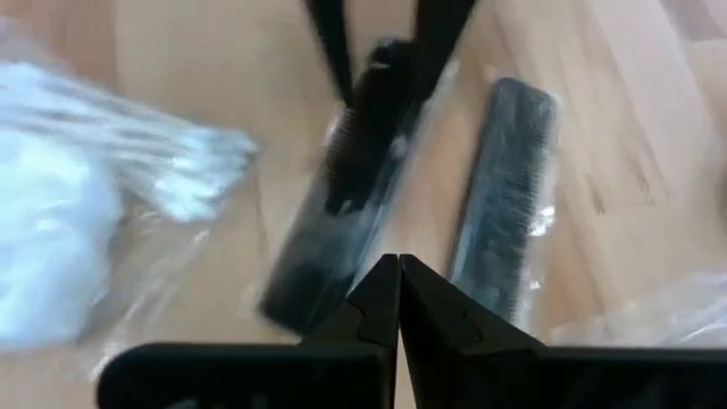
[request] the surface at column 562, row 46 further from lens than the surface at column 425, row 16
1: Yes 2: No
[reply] 1
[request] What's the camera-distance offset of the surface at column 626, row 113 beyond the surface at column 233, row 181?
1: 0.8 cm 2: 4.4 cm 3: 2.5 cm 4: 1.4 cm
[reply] 2
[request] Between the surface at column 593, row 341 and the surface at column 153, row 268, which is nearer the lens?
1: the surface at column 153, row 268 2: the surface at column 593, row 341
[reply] 1
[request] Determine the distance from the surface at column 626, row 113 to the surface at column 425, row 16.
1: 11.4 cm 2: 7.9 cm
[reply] 1
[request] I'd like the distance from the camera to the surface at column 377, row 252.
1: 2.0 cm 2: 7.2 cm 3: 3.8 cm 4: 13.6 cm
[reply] 4
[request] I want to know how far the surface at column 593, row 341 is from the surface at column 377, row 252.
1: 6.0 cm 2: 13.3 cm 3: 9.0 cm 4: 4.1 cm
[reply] 3
